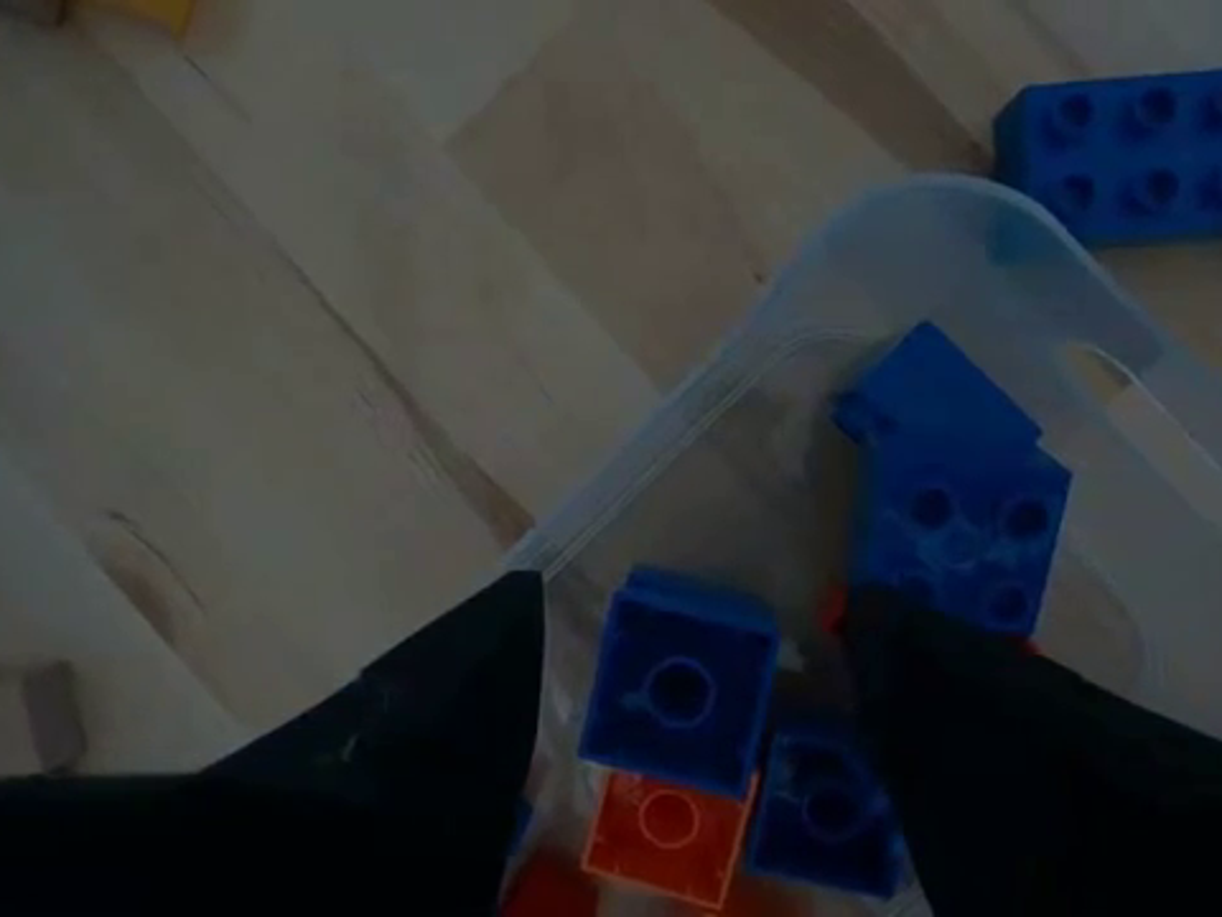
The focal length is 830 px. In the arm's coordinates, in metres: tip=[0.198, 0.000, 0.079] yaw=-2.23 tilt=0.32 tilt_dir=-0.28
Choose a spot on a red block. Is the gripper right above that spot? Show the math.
Red block: at (665, 831)
Going straight down, the gripper lands at: (715, 517)
Gap right in the image ≈ -0.010 m
Gap up in the image ≈ -0.065 m
Image right, in the arm's axes = (cos(yaw), sin(yaw)) = (cos(-2.23), sin(-2.23)) = (-0.612, -0.790)
Image up, in the arm's axes = (-sin(yaw), cos(yaw)) = (0.790, -0.612)
Move = gap right * image right + gap up * image up = -0.010 * (-0.612, -0.790) + (-0.065) * (0.790, -0.612) = (-0.045, 0.048) m
Target = tip + move = (0.198, 0.000) + (-0.045, 0.048) = (0.153, 0.048) m
Distance to move = sqrt((-0.045)^2 + 0.048^2) = 0.066 m
Lined up (within 0.02 m)? 0.066 >= 0.02, so no
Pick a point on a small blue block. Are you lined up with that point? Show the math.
Small blue block: at (688, 635)
Going straight down, the gripper lands at: (715, 517)
Gap right in the image ≈ -0.004 m
Gap up in the image ≈ -0.017 m
Image right, in the arm's axes = (cos(yaw), sin(yaw)) = (cos(-2.23), sin(-2.23)) = (-0.612, -0.790)
Image up, in the arm's axes = (-sin(yaw), cos(yaw)) = (0.790, -0.612)
Move = gap right * image right + gap up * image up = -0.004 * (-0.612, -0.790) + (-0.017) * (0.790, -0.612) = (-0.011, 0.014) m
Target = tip + move = (0.198, 0.000) + (-0.011, 0.014) = (0.187, 0.014) m
Distance to move = sqrt((-0.011)^2 + 0.014^2) = 0.018 m
Lined up (within 0.02 m)? 0.018 < 0.02, so yes
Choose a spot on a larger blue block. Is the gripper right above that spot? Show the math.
Larger blue block: at (1159, 156)
Going straight down, the gripper lands at: (715, 517)
Gap right in the image ≈ 0.092 m
Gap up in the image ≈ 0.077 m
Image right, in the arm's axes = (cos(yaw), sin(yaw)) = (cos(-2.23), sin(-2.23)) = (-0.612, -0.790)
Image up, in the arm's axes = (-sin(yaw), cos(yaw)) = (0.790, -0.612)
Move = gap right * image right + gap up * image up = 0.092 * (-0.612, -0.790) + 0.077 * (0.790, -0.612) = (0.005, -0.120) m
Target = tip + move = (0.198, 0.000) + (0.005, -0.120) = (0.203, -0.120) m
Distance to move = sqrt(0.005^2 + (-0.120)^2) = 0.120 m
Lined up (within 0.02 m)? 0.120 >= 0.02, so no
